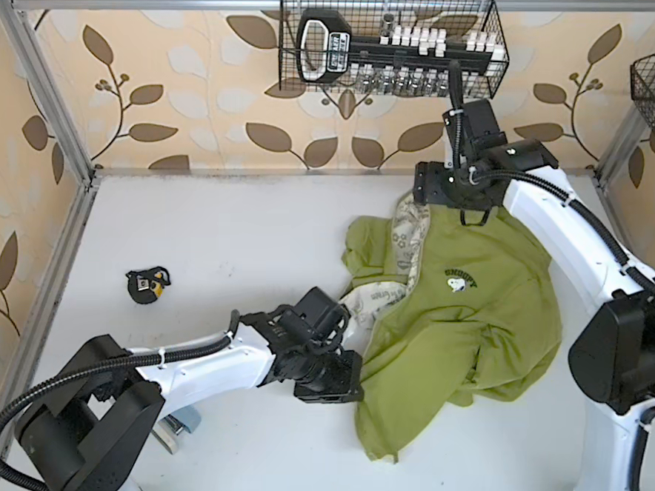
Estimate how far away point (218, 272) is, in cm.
106.2
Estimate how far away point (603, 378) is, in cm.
54.0
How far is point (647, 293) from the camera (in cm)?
53.7
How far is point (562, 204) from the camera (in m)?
0.596
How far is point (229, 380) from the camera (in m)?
0.581
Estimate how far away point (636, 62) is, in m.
0.861
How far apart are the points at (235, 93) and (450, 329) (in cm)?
61.7
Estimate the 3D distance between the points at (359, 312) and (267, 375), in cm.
35.7
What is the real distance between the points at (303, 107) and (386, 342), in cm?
51.2
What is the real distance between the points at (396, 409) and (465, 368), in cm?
12.9
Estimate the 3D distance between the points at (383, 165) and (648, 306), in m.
0.755
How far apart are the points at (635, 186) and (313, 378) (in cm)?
87.2
